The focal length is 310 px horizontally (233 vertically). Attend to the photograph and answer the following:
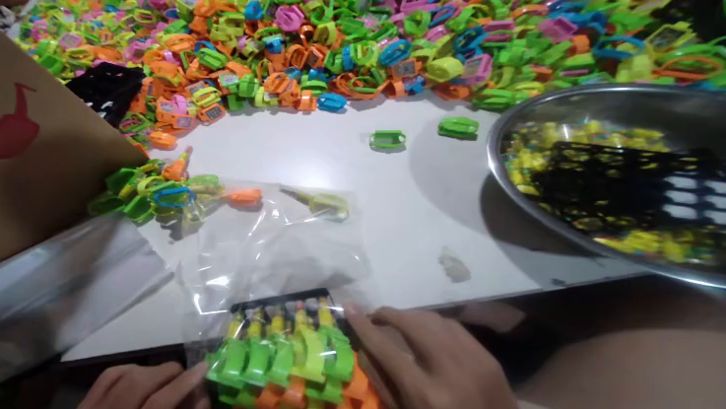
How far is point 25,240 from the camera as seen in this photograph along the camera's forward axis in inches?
15.16

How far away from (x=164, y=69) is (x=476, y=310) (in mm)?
948

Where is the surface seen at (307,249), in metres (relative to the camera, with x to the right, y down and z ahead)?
(-0.079, 0.084, 0.443)

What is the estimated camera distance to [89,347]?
0.345m

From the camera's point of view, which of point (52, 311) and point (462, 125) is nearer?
point (52, 311)

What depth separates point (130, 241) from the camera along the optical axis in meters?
0.424

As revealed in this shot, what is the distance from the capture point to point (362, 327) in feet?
0.937

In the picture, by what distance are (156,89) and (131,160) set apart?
0.802 feet

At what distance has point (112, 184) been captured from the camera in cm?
43.2

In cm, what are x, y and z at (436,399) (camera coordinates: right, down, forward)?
(4.3, 16.8, 24.0)

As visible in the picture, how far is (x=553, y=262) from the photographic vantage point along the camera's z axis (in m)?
0.484

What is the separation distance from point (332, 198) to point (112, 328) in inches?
15.45

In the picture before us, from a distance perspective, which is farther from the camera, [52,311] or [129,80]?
[129,80]

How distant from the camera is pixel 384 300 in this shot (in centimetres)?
42.3

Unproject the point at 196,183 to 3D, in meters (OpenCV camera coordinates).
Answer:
(-0.279, -0.047, 0.471)

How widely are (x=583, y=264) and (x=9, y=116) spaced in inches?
29.45

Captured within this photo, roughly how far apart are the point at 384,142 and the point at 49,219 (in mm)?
599

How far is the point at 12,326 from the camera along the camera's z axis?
1.115 feet

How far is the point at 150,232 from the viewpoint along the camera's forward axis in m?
0.438

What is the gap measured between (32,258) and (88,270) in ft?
0.371
